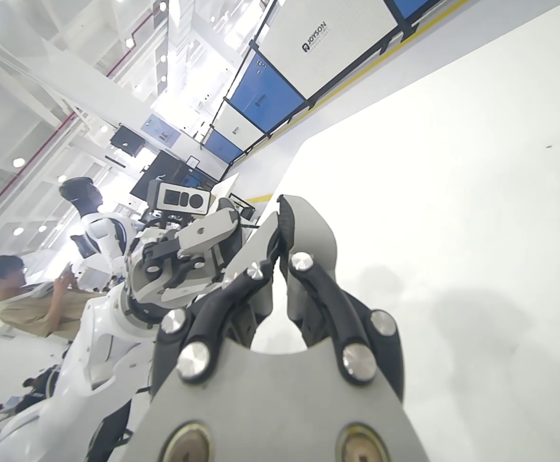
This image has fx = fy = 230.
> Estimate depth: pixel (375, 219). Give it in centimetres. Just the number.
30.3
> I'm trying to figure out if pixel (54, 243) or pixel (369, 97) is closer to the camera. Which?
pixel (369, 97)
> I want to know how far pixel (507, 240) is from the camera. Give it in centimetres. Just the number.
18.0
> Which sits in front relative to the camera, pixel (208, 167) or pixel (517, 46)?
pixel (517, 46)
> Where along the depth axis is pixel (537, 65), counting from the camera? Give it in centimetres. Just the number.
21.7
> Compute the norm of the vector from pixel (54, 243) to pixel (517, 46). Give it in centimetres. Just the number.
719.6
